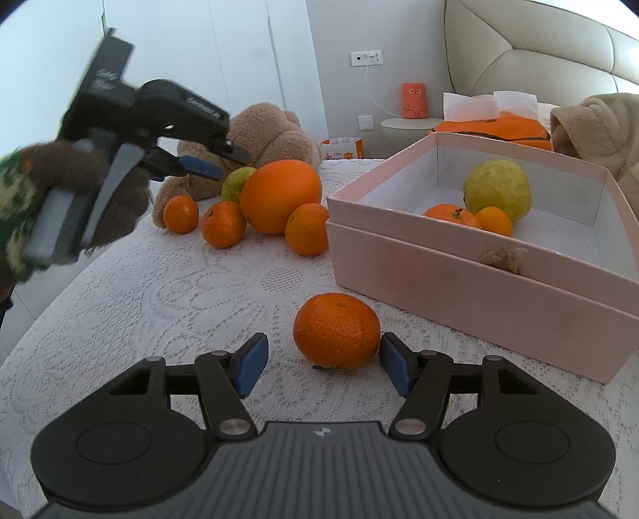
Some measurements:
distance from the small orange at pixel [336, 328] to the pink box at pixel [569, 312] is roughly 11.1 centimetres
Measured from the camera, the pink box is 10.2 centimetres away.
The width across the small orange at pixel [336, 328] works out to 3.9 centimetres.
